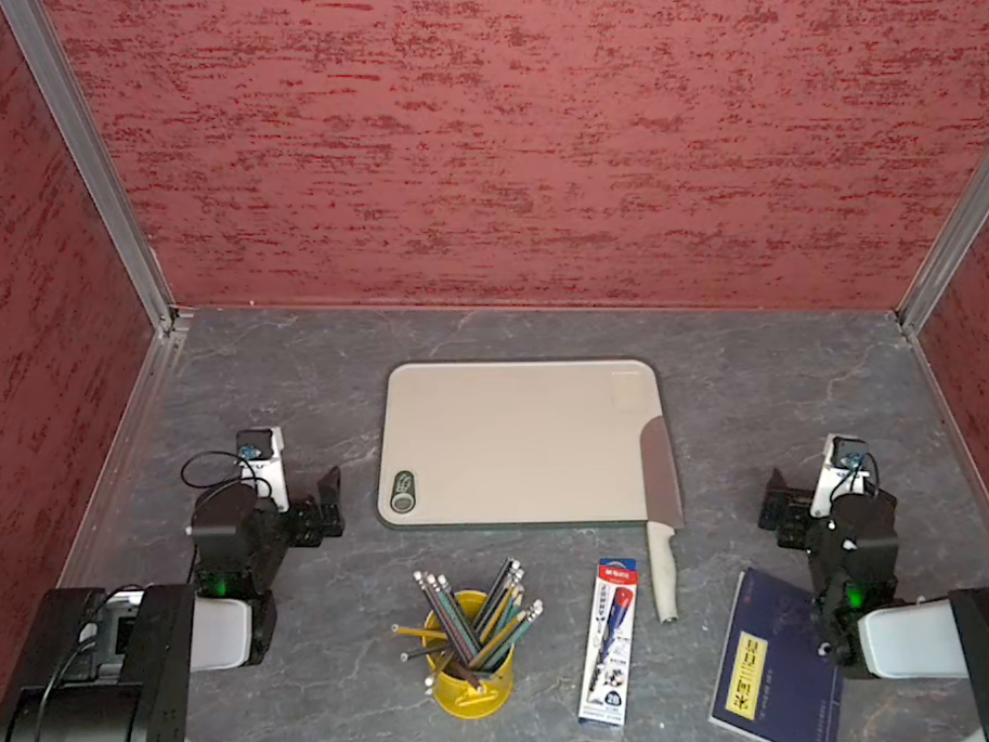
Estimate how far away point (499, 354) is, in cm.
118.4
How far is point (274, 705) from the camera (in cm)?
85.5
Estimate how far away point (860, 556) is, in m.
0.720
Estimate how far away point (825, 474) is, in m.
0.840
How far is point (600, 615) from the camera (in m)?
0.906
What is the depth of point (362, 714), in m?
0.851
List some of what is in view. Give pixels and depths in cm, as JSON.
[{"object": "yellow pencil cup", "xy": [456, 692], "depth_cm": 78.3}, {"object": "pencils bunch in cup", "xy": [470, 652], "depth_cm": 81.6}, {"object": "red blue pencil box", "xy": [612, 612], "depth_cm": 90.7}]
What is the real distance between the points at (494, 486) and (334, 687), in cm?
30.8
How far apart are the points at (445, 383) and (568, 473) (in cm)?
23.2
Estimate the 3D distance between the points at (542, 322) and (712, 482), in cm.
36.6
